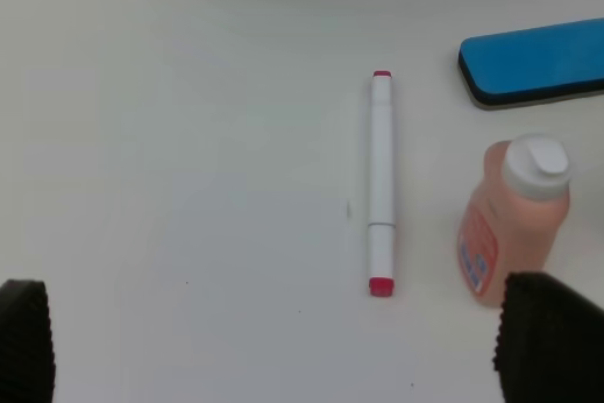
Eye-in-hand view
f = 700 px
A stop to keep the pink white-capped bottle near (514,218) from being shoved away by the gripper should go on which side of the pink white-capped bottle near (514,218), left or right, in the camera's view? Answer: right
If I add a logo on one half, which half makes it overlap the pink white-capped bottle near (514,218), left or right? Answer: right
